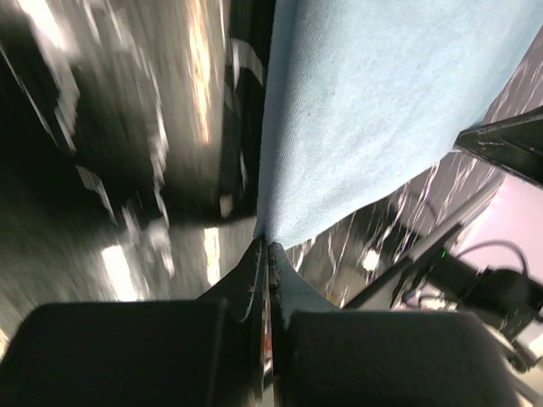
Is the point at (469, 276) at less than 200mm from the camera? (yes/no)
Answer:
no
So which is further, the point at (71, 201) or the point at (232, 213)?
Answer:
the point at (232, 213)
How far off is the point at (329, 164) from whoever took this picture, in mm?
Answer:
161mm
Estimate the camera's range to the point at (317, 69). In mm, please.
Answer:
121mm
What depth would a depth sensor at the camera report for the point at (434, 167), in mm?
Answer:
314mm
